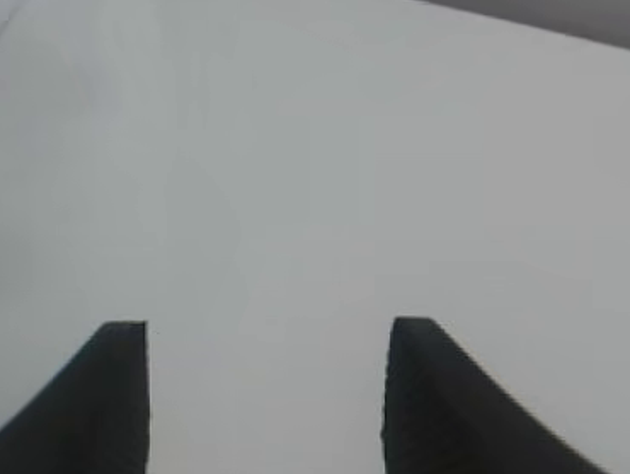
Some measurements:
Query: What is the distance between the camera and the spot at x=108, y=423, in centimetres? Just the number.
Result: 9.7
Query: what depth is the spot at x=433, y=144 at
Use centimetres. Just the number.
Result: 43.5
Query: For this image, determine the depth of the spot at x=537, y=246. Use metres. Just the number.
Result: 0.411
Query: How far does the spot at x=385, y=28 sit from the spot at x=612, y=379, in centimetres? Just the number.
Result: 21.1
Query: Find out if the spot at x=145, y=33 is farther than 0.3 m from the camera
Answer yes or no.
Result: Yes
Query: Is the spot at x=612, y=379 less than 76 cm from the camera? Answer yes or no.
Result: Yes
